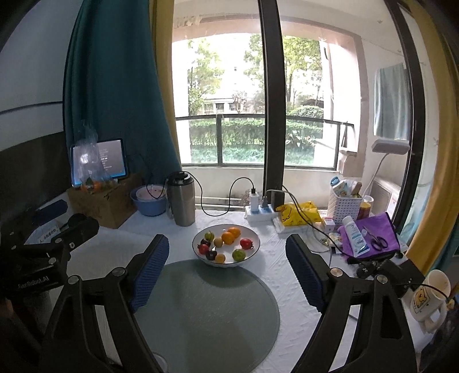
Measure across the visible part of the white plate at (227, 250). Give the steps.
Real size ≈ 17.4 cm
Opposite edges: (192, 245), (259, 245)
Size in pixels = 259 - 192 = 67 px
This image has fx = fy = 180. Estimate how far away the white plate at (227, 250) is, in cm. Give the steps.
Distance from the camera = focal length · real size / size in pixels = 180 · 17.4 / 67 = 46.7 cm
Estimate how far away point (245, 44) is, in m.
1.526
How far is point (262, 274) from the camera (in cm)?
36.9
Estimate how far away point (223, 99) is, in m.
1.847
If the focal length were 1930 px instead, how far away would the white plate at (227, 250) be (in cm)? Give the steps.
Distance from the camera = focal length · real size / size in pixels = 1930 · 17.4 / 67 = 501.2 cm
